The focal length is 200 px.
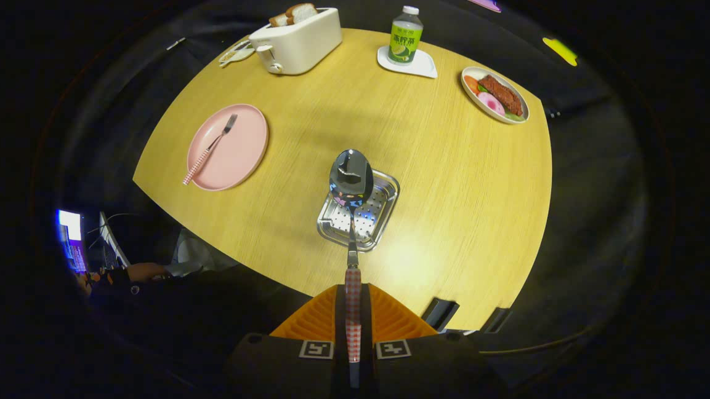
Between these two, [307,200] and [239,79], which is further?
[239,79]

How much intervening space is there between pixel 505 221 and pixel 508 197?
0.055m

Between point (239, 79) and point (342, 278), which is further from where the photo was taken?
point (239, 79)

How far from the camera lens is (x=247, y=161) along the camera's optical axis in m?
0.335

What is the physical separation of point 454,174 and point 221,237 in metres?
0.458

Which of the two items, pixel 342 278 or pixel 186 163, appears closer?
pixel 342 278

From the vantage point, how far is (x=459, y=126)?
337 millimetres

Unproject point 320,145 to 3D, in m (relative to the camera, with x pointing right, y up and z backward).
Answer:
(-0.061, 0.110, -0.342)

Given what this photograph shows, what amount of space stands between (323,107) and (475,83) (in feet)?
1.197

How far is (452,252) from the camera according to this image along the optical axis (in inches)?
11.98

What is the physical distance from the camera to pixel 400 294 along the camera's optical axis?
0.974 feet

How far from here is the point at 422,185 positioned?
0.324m

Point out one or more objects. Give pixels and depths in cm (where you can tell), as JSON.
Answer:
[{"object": "round pink plate", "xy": [246, 158], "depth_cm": 33.7}, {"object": "perforated steel cutlery holder", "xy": [387, 192]}]

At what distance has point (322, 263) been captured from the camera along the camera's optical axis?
312 mm

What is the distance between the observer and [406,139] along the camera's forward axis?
33.7 centimetres

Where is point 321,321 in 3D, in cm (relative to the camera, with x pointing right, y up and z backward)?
(-1.8, -7.4, -8.7)

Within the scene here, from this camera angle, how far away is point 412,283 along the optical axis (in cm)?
29.9

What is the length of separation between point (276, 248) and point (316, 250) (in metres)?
0.072
